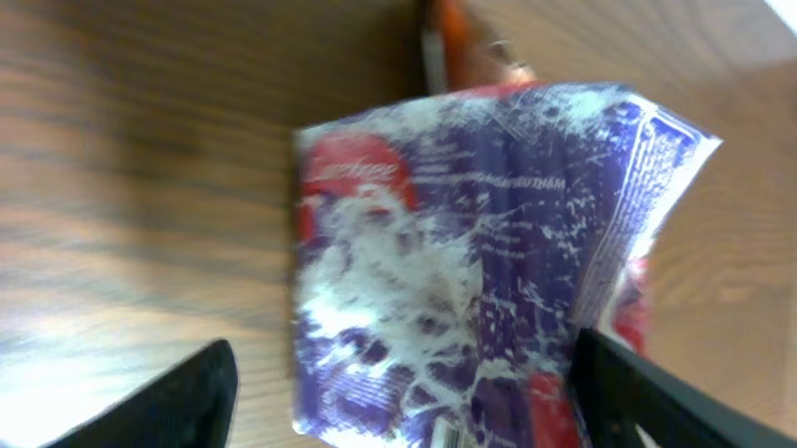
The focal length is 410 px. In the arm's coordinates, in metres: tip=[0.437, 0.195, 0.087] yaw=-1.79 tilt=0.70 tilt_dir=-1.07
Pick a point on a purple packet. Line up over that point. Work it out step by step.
Purple packet: pixel (491, 194)
Going straight down, the gripper lands at: (278, 303)
Error right in the image: about 0.023 m
Error up in the image: about 0.042 m
Image right, in the arm's axes = (cos(yaw), sin(yaw)) = (cos(-1.79), sin(-1.79)) = (-0.217, -0.976)
Image up, in the arm's axes = (-sin(yaw), cos(yaw)) = (0.976, -0.217)
Move = error right * image right + error up * image up = 0.023 * (-0.217, -0.976) + 0.042 * (0.976, -0.217) = (0.036, -0.032) m
Target = tip + move = (0.437, 0.195) + (0.036, -0.032) = (0.473, 0.163) m
Length of the move = sqrt(0.036^2 + (-0.032)^2) = 0.048 m
Lined up before moving (within 0.02 m)? 0.048 >= 0.02, so no
